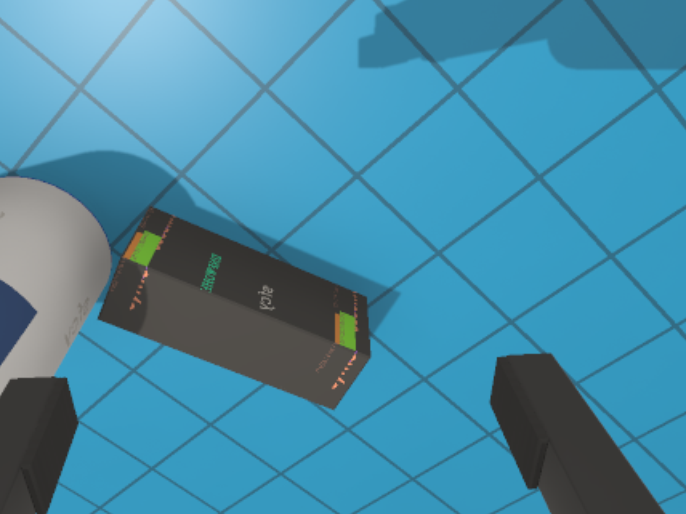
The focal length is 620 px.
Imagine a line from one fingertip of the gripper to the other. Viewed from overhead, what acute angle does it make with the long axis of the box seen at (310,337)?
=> 26°
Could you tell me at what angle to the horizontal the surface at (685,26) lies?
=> 0°
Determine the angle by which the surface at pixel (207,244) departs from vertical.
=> 0°
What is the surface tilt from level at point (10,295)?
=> 90°
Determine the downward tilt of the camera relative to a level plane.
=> 58°
